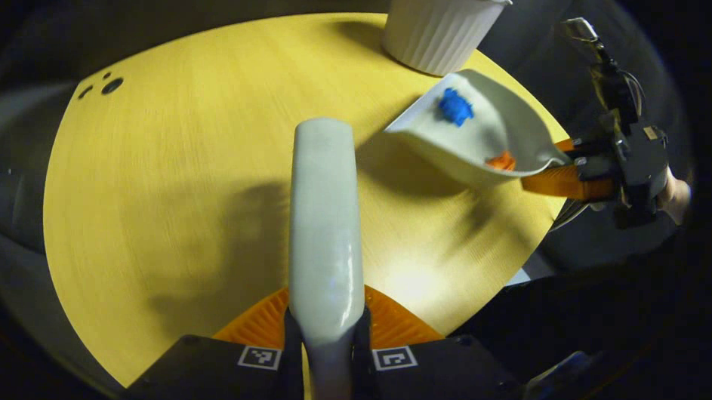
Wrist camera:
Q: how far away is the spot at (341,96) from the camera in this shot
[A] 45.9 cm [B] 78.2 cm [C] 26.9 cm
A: C
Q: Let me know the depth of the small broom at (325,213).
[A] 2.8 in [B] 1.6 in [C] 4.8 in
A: C
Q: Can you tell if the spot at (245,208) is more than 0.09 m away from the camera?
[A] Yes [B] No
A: A
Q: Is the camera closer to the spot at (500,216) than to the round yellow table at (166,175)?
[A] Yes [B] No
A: B
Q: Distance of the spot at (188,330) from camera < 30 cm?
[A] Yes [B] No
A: A
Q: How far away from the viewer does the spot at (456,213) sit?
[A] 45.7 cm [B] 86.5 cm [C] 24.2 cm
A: C
